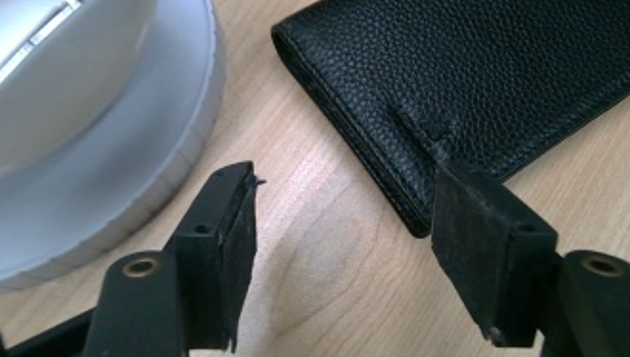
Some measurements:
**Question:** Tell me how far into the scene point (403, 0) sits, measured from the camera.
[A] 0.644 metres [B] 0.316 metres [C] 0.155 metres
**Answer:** [C] 0.155 metres

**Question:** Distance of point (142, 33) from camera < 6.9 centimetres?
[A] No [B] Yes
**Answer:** [A] No

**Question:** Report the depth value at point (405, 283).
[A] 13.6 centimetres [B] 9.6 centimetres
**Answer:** [A] 13.6 centimetres

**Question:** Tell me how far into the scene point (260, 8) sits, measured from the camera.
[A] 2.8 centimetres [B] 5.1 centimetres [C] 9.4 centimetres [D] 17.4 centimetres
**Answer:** [D] 17.4 centimetres

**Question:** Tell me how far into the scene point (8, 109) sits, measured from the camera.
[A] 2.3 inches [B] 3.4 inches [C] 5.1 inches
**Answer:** [B] 3.4 inches

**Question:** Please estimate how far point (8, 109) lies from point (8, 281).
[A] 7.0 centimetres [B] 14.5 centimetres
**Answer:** [A] 7.0 centimetres

